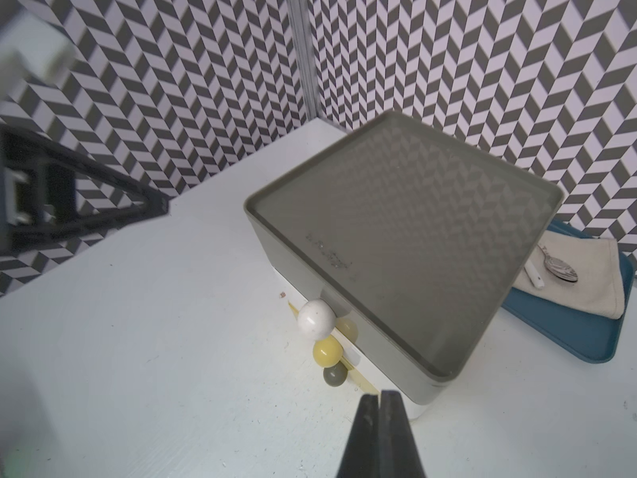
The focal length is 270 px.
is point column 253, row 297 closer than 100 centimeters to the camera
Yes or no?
yes
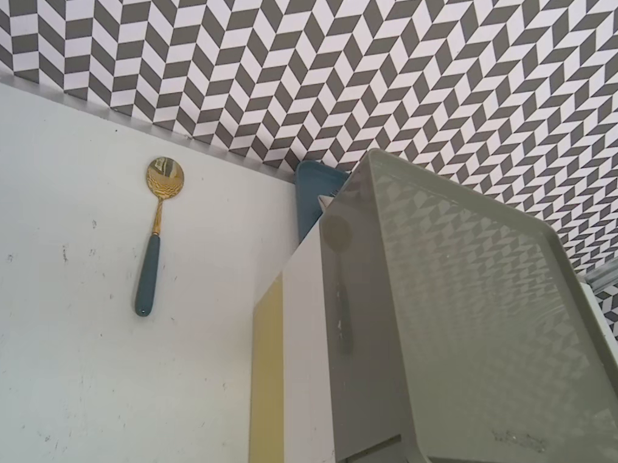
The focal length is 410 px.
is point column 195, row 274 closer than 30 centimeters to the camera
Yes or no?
no
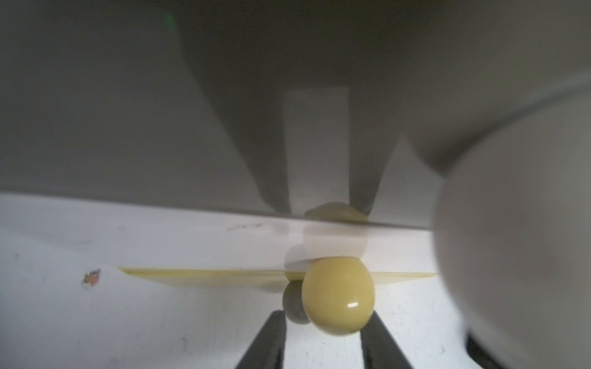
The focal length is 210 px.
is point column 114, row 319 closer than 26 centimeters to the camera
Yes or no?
yes
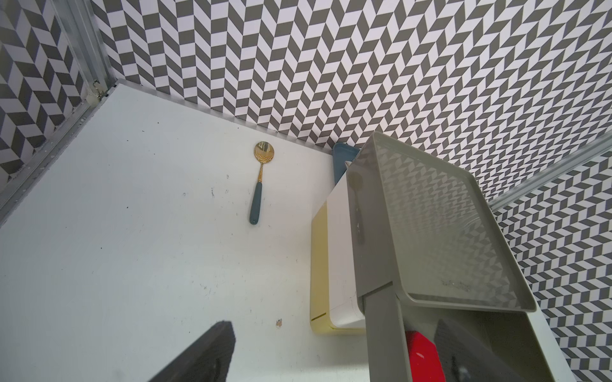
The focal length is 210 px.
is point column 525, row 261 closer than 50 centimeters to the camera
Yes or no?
no
